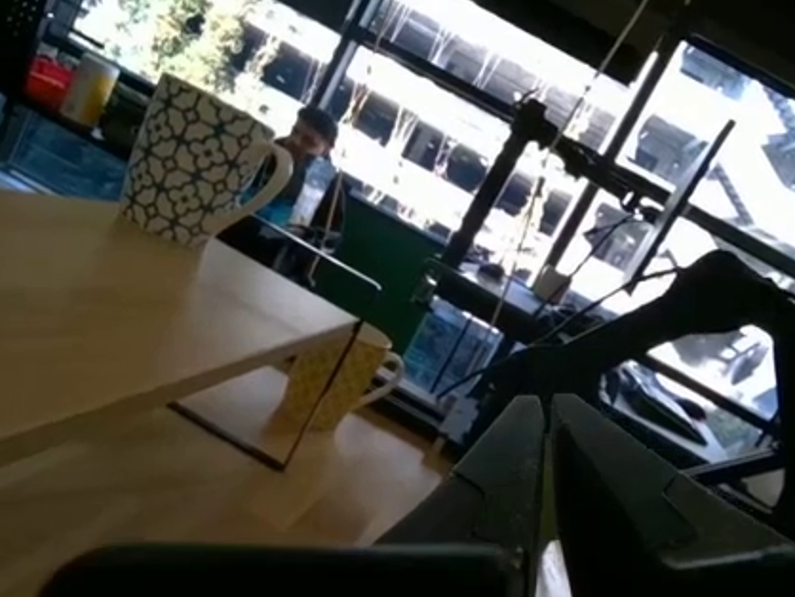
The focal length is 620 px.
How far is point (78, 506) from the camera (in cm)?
37.1
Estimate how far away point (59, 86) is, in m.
1.80
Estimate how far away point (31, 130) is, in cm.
300.7
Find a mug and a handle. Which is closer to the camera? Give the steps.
Mug: at (202, 149), depth: about 42.3 cm
Handle: at (392, 360), depth: about 68.4 cm
Depths: 42.3 < 68.4
Answer: mug
